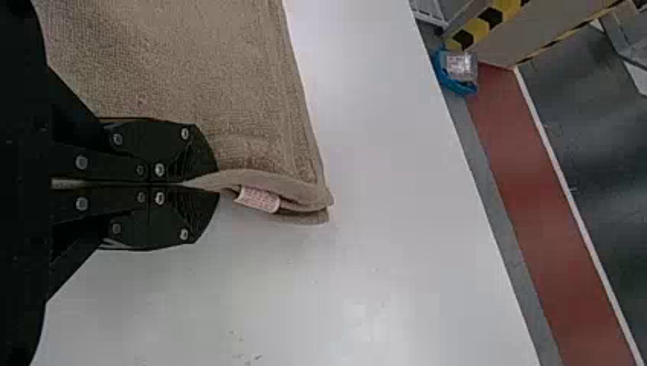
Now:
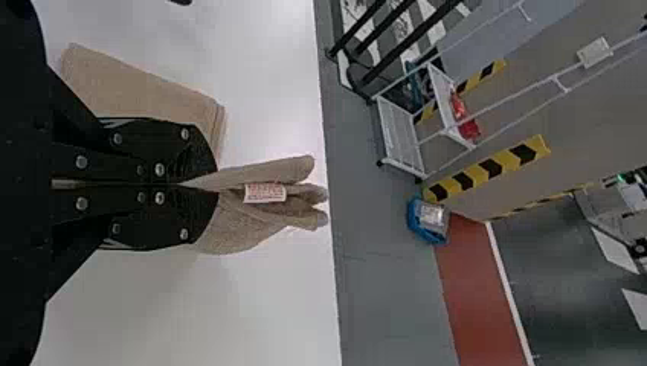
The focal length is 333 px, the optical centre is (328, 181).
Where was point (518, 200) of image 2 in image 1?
[551, 31]
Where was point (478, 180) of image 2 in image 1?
[510, 11]
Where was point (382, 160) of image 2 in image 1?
hidden
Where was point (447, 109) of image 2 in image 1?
out of view
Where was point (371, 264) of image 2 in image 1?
hidden
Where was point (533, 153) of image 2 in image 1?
out of view
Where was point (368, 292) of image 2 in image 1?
hidden
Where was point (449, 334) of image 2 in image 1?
[491, 178]
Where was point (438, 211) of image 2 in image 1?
[465, 58]
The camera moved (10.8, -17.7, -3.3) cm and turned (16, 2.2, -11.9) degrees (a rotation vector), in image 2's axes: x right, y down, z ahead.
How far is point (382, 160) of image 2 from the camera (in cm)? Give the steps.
In image 1: hidden, so can't triangulate
Estimated depth ≈ 208.4 cm
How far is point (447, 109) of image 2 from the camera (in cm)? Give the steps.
In image 1: out of view, so can't triangulate
Estimated depth ≈ 194.1 cm
